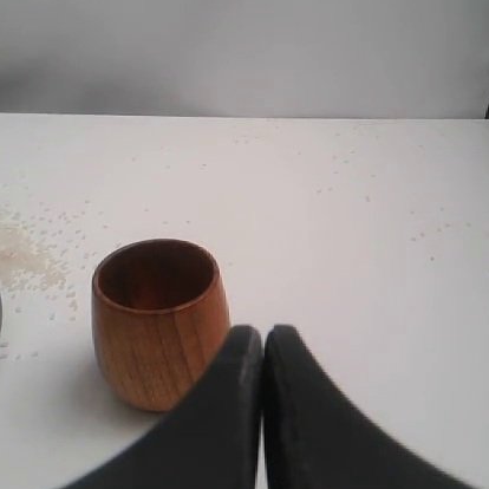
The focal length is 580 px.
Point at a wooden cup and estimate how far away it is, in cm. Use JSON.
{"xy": [158, 299], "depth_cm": 35.6}
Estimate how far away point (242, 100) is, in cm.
71.5
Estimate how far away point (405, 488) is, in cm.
6.4
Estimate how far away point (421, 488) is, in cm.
6.4
